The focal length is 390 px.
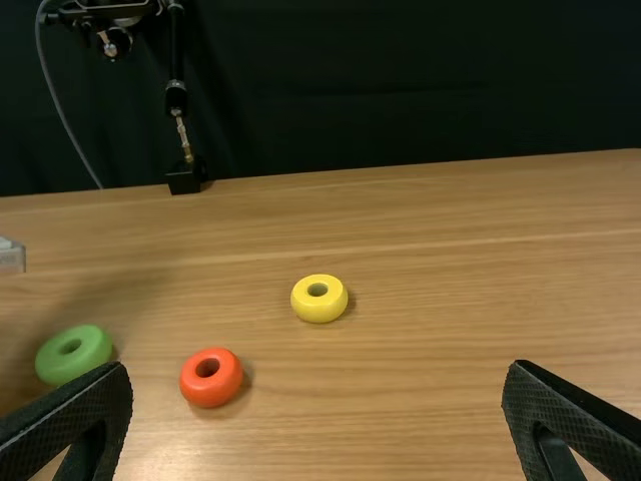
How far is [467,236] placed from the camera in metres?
0.417

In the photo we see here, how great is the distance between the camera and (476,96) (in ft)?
2.095

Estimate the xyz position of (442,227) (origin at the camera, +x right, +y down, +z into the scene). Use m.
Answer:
(0.144, -0.016, 0.438)

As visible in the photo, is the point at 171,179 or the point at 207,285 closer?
the point at 207,285

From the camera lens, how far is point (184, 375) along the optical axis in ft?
0.882

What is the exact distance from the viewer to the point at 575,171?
1.731 ft

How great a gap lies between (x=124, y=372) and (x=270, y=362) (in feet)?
0.695

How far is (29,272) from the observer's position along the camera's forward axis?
0.444 m

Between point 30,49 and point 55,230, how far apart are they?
0.333 meters

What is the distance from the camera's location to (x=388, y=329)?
1.033 feet

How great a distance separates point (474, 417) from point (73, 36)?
0.752 m

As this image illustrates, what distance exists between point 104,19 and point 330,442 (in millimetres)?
523

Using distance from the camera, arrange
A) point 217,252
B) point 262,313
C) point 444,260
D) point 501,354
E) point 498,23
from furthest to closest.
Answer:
point 498,23 > point 217,252 > point 444,260 > point 262,313 > point 501,354

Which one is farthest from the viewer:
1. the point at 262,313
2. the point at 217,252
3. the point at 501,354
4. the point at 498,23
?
the point at 498,23

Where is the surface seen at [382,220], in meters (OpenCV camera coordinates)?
(0.081, -0.026, 0.465)

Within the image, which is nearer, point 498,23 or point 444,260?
point 444,260

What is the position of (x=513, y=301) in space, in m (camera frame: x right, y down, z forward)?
(0.168, 0.050, 0.327)

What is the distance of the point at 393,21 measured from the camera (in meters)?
0.590

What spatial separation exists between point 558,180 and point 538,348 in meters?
0.318

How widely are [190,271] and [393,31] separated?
47.5 cm

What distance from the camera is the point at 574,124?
2.142 ft

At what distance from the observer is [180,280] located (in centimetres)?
40.1

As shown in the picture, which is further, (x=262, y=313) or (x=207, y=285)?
(x=207, y=285)
